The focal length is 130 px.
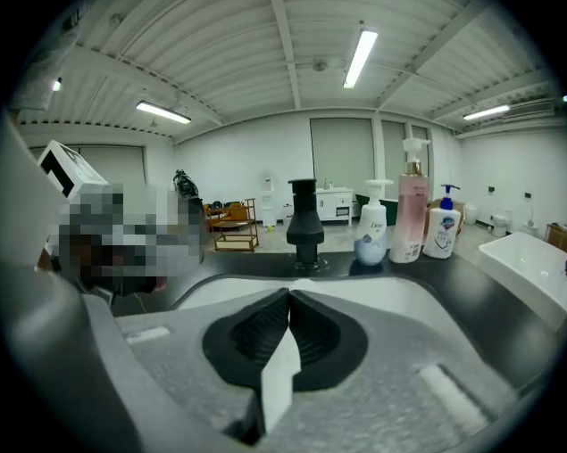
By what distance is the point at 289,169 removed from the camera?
10.020ft

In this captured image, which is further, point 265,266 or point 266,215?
point 266,215

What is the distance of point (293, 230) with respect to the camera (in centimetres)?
25.4

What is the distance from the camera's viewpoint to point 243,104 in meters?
2.31

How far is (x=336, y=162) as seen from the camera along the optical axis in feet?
9.68

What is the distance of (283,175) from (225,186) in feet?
5.24

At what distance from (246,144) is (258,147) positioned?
1.081ft

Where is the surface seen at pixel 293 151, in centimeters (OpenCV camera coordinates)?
(22.3, -176.8, 291.4)

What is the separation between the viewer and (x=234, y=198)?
3.46m

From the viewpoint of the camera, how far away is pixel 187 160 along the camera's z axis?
10.995 ft

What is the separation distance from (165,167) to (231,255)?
4.60 metres

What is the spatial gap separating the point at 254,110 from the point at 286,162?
4.902 ft

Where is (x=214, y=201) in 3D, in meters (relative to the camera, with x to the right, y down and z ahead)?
(-1.882, -0.662, 3.458)

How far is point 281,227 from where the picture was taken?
3.07m

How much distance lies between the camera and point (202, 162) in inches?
130.26

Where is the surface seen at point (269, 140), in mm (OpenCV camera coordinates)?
(-354, -2068, 2913)

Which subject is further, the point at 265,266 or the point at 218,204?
the point at 218,204

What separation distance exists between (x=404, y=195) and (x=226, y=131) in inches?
160.58

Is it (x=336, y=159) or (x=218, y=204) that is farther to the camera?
(x=218, y=204)

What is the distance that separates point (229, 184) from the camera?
3370mm

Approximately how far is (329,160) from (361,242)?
3.31 meters
